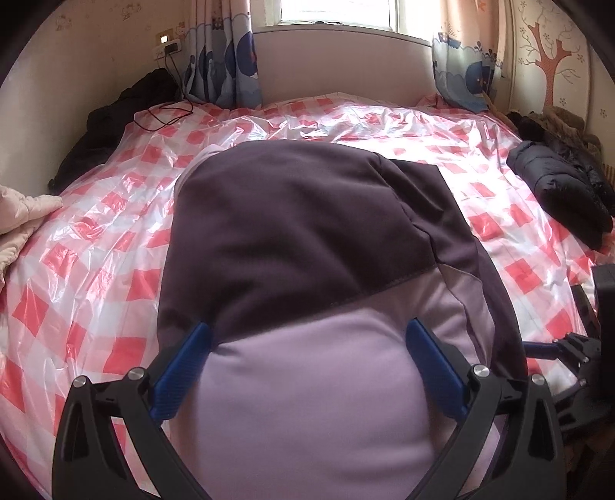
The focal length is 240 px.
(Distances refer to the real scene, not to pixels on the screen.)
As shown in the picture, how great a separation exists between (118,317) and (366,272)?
1.027 feet

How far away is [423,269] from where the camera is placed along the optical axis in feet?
0.446

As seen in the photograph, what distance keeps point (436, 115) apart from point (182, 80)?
1.038 meters

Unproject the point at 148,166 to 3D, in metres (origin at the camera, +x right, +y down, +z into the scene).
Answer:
(-0.451, -0.260, 0.523)

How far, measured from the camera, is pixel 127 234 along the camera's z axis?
365 mm

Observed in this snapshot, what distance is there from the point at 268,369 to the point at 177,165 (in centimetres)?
65.6

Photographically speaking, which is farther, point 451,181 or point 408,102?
point 408,102

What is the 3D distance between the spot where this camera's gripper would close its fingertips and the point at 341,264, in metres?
0.037

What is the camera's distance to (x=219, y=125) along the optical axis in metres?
0.644

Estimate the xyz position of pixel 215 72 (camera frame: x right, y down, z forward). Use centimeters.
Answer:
(-37.9, -75.7, 69.3)

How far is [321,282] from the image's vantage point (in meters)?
0.130

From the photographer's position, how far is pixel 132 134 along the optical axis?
1.732 ft

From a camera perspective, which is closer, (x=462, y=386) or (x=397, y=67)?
(x=462, y=386)

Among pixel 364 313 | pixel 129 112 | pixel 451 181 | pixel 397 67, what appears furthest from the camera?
pixel 397 67

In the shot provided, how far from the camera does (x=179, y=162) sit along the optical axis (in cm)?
57.1

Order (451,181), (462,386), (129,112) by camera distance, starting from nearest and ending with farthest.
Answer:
(462,386) < (451,181) < (129,112)

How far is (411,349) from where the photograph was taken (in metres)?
0.111

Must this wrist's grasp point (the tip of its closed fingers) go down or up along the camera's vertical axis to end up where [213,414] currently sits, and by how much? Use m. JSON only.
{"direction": "down", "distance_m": 0.044}

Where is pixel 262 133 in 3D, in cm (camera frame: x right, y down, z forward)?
(-13.8, -37.8, 64.0)

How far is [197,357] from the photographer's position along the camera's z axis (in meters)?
0.100

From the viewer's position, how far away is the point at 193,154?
0.591m

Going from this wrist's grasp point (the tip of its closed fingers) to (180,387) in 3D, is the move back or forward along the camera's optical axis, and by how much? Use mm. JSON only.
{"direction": "back", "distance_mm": 52}

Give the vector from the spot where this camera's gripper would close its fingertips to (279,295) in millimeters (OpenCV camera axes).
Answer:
(-15, -15, -5)

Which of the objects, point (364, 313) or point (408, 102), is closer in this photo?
point (364, 313)

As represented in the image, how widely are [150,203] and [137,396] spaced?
1.709 feet

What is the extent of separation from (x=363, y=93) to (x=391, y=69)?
0.710 ft

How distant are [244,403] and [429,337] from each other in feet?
0.309
